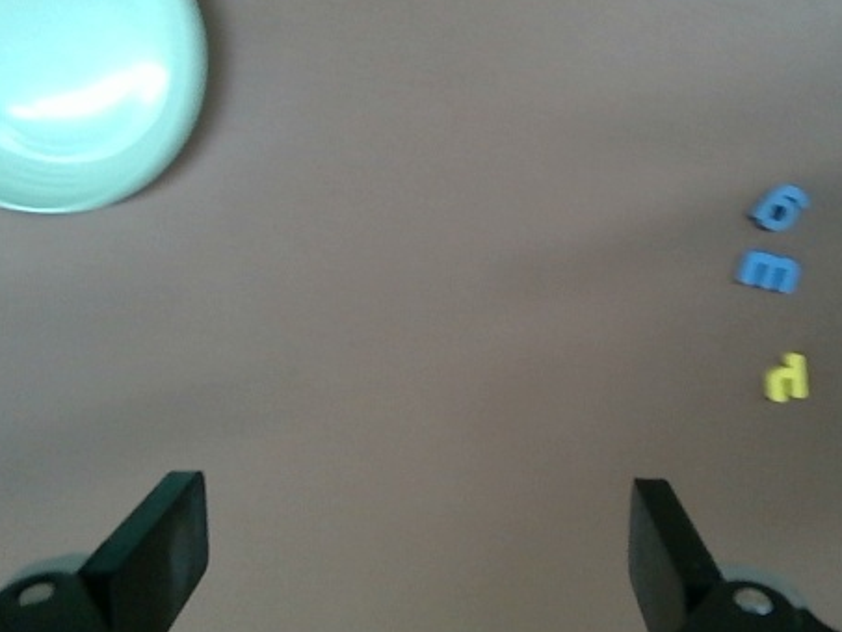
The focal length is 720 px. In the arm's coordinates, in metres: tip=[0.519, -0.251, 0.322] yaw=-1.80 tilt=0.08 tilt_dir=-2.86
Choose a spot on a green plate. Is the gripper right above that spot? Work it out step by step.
Green plate: at (36, 45)
Going straight down, the gripper lands at: (431, 256)
Gap right in the image: about -0.244 m
Gap up in the image: about 0.143 m
Image right, in the arm's axes = (cos(yaw), sin(yaw)) = (cos(-1.80), sin(-1.80)) = (-0.227, -0.974)
Image up, in the arm's axes = (-sin(yaw), cos(yaw)) = (0.974, -0.227)
Move = gap right * image right + gap up * image up = -0.244 * (-0.227, -0.974) + 0.143 * (0.974, -0.227) = (0.195, 0.205) m
Goal = tip + move = (0.519, -0.251) + (0.195, 0.205) = (0.714, -0.046) m
Length of the move = sqrt(0.195^2 + 0.205^2) = 0.283 m
Lined up (within 0.02 m)? 0.283 >= 0.02, so no
